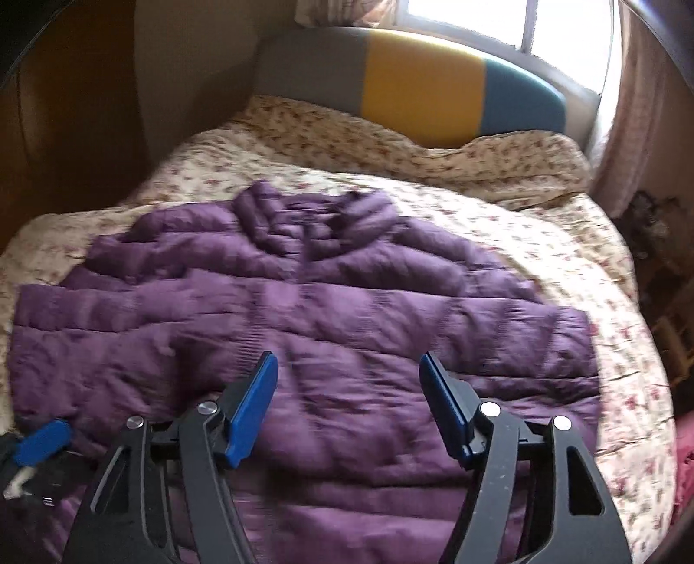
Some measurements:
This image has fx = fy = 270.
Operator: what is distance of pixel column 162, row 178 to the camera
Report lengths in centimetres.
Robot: approx. 42.8 centimetres
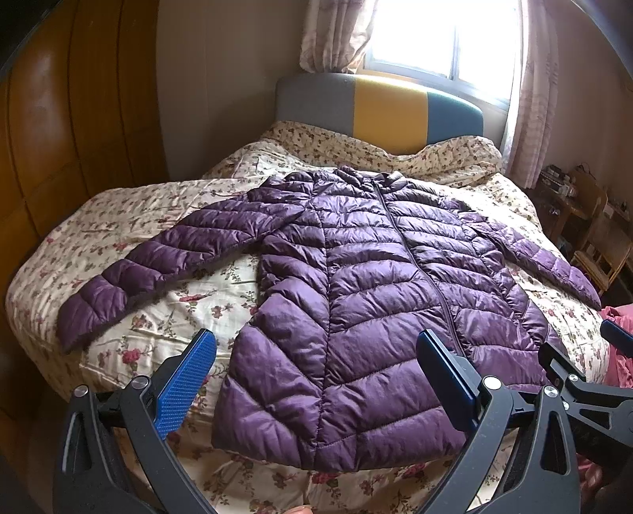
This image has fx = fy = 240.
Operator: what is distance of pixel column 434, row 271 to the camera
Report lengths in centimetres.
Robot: approx. 33.1 centimetres
